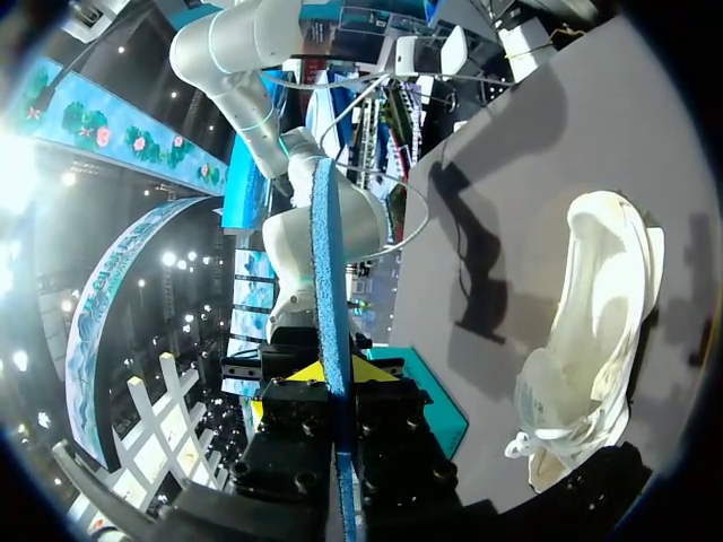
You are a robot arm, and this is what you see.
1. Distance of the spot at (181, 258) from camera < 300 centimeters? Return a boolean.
false
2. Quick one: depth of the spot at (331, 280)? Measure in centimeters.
8.2 centimeters
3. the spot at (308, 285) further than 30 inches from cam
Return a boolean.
false
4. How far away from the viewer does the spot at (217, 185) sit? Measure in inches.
198.3 inches
